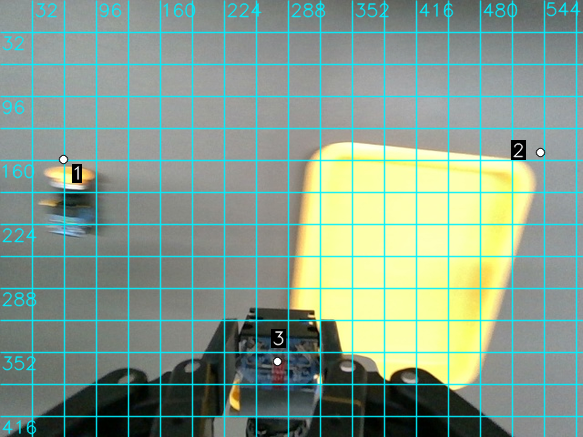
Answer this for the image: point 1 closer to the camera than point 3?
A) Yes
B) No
B

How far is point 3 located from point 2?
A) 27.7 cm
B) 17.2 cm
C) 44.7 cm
C

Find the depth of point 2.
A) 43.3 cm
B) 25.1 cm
A

